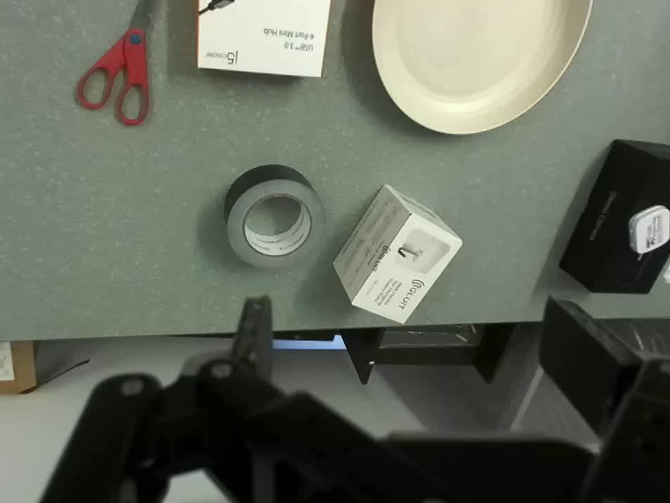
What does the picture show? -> A grey-green tabletop seen from above holds scissors, a roll of tape, a plate and several boxes, with dark gripper parts in the foreground.
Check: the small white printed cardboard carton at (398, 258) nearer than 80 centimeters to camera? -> yes
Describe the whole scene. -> A grey-green table holds red-handled scissors, a roll of tape, a cream plate, two white printed boxes and a black box. Dark, blurry gripper parts fill the bottom of the view. Beyond the table's edge, the floor and part of a cardboard box can be seen.
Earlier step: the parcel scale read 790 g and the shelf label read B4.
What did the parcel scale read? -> 790 g
